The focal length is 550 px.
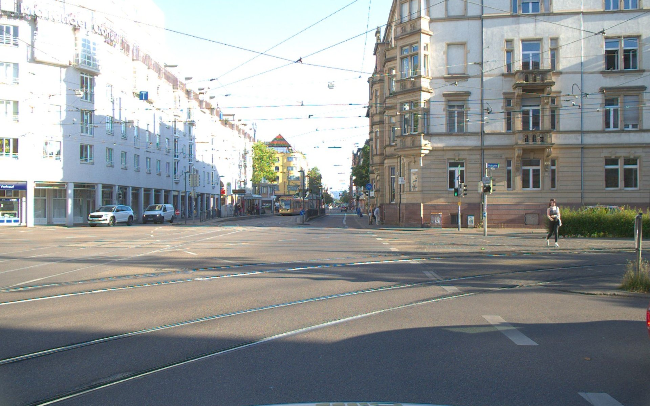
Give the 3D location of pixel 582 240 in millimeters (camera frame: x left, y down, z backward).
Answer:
(-10654, 1654, -23112)

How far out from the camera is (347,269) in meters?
12.8

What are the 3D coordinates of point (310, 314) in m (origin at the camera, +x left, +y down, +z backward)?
(0.28, 1.52, -7.61)

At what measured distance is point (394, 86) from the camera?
4883 cm

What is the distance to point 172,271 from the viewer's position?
496 inches

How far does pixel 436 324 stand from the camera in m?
6.98

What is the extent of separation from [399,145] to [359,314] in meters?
33.1

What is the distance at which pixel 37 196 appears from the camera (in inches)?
1816

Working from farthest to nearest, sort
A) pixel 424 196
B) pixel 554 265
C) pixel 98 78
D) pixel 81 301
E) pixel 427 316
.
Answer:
pixel 98 78 > pixel 424 196 > pixel 554 265 > pixel 81 301 > pixel 427 316

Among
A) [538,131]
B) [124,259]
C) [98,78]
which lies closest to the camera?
[124,259]

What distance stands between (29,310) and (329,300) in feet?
14.6

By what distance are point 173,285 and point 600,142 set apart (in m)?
34.7

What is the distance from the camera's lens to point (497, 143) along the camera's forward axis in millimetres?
38258

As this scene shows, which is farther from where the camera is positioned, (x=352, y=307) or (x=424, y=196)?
(x=424, y=196)

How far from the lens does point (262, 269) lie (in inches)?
516

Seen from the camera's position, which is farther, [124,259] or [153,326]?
[124,259]

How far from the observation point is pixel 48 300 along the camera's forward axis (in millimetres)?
8813

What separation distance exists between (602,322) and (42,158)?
44.8 m

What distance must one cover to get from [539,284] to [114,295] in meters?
7.82

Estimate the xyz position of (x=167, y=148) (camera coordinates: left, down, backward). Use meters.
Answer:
(19.38, -5.87, -65.19)

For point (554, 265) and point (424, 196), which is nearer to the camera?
point (554, 265)

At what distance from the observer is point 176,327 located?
701cm

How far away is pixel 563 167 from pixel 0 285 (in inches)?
1391
